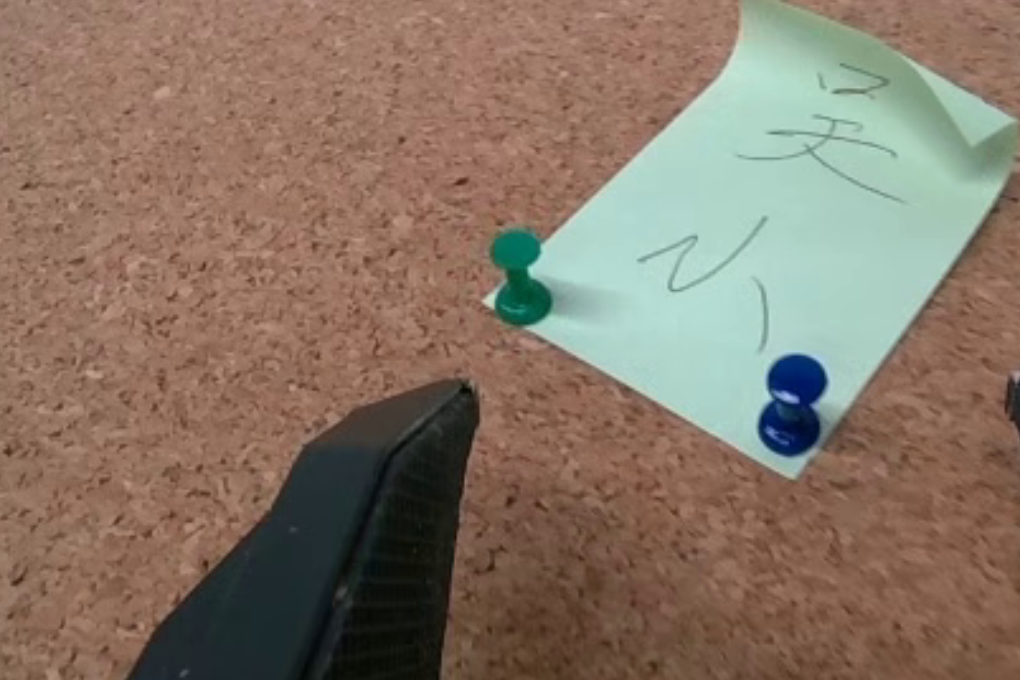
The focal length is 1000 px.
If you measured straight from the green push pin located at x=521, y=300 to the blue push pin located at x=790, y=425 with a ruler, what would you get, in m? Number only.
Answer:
0.040
